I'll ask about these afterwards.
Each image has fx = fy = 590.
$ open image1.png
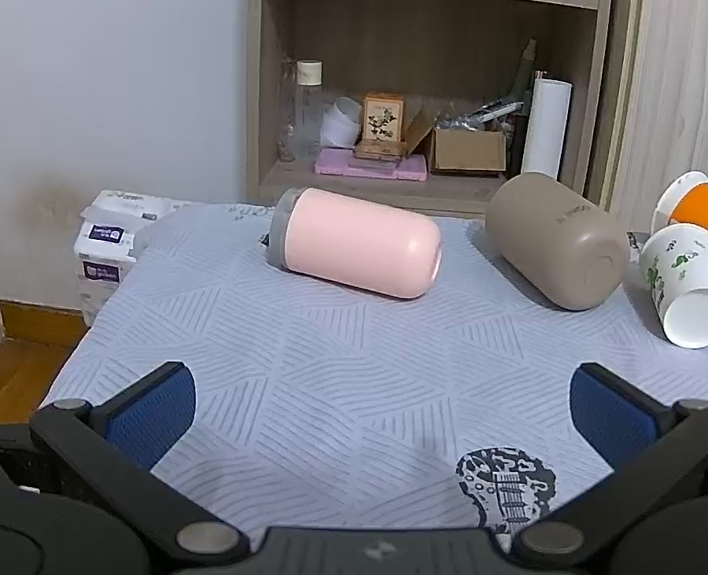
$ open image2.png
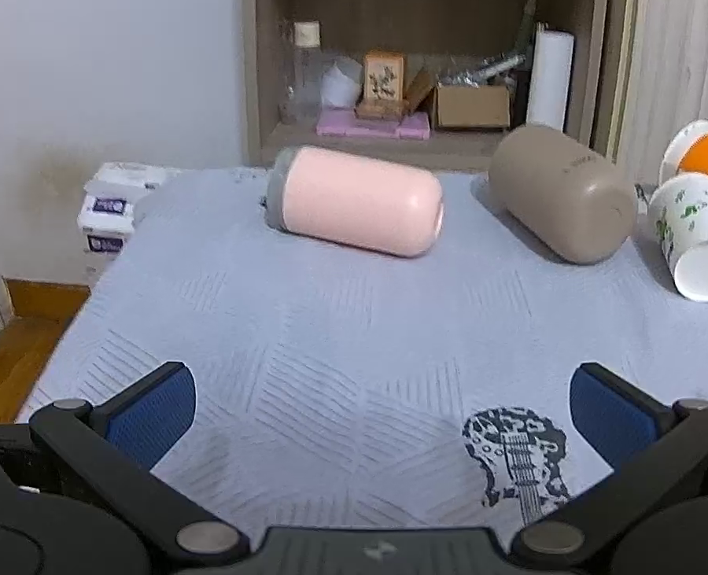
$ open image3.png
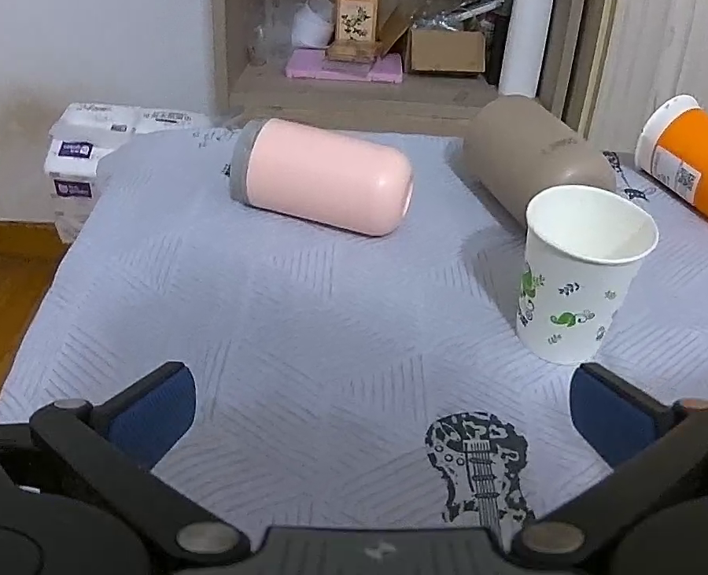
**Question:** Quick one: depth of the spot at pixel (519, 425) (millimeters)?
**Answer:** 281 mm.

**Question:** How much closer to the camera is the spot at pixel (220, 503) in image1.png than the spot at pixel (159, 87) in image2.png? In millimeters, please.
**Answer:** 892 mm.

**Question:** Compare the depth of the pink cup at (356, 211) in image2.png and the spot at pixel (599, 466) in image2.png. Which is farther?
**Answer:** The pink cup at (356, 211) in image2.png.

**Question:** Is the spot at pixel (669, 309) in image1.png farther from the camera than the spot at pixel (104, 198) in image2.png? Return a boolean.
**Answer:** False

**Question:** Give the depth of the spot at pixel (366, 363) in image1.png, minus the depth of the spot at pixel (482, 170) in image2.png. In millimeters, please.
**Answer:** -434 mm.

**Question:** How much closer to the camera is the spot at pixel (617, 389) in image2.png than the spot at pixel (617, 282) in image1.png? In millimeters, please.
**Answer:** 283 mm.

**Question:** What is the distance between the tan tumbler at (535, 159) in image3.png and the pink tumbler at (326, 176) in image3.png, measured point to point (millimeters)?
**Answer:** 137 mm.

